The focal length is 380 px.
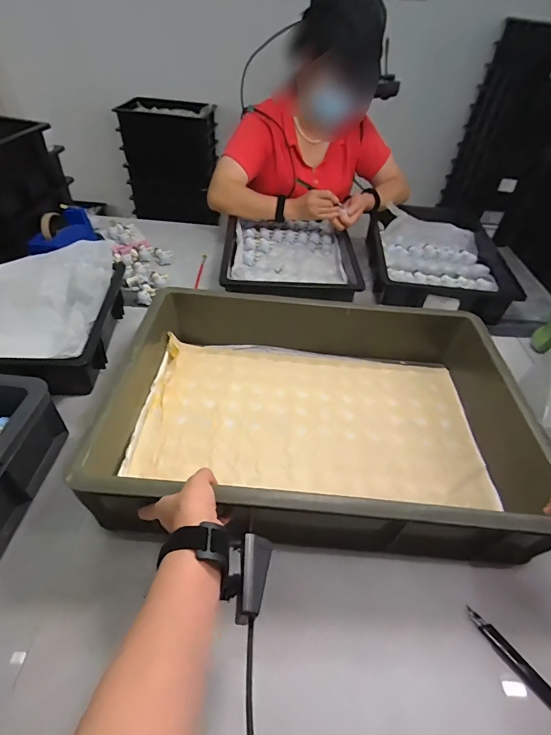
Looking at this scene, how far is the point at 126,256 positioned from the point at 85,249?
0.570ft

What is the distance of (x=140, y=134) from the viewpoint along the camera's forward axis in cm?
179.0

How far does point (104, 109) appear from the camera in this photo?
199.4 centimetres

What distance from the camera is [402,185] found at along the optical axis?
1.07 metres

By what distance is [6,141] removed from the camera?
31.10 inches

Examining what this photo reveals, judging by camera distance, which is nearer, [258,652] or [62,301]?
[258,652]

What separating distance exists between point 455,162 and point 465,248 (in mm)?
1509

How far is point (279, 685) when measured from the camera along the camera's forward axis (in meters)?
0.41

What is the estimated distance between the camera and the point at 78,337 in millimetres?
675

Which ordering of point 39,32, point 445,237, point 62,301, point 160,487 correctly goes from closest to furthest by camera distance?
1. point 160,487
2. point 62,301
3. point 445,237
4. point 39,32

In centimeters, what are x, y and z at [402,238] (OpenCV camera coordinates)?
(35.4, -35.9, 104.6)

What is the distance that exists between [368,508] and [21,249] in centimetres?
95.9

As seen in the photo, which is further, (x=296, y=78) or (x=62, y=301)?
(x=296, y=78)

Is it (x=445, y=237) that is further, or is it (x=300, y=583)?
(x=445, y=237)

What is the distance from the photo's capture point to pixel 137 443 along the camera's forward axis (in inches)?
22.11

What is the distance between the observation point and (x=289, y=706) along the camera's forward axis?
0.39 meters

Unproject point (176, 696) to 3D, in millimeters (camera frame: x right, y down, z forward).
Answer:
(-65, 216, 247)

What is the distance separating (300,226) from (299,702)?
1.04 m

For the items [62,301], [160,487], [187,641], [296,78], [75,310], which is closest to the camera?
[187,641]

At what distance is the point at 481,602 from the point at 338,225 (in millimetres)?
821

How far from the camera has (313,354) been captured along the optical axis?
2.437 ft

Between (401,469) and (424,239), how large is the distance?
0.71 metres

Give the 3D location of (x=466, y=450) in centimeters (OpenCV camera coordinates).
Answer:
(32.2, 14.0, 63.5)
